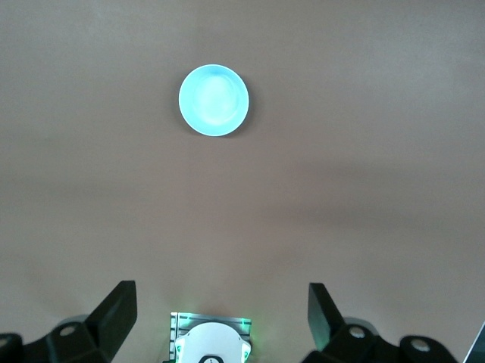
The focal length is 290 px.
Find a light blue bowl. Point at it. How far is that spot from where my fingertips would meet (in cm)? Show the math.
Where the fingertips would meet: at (225, 289), depth ~ 16.4 cm
Light blue bowl: at (213, 96), depth ~ 53.9 cm
Forward = object depth - fingertip depth = 53.9 - 16.4 = 37.5 cm
Right of the fingertips ~ -4.6 cm
Down from the fingertips ~ -21.9 cm
Distance = sqrt(forward**2 + right**2 + down**2) = sqrt(37.5**2 + (-4.6)**2 + (-21.9)**2) = 43.7 cm
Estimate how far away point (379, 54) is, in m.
0.52
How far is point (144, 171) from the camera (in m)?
0.58
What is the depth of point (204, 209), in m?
0.61
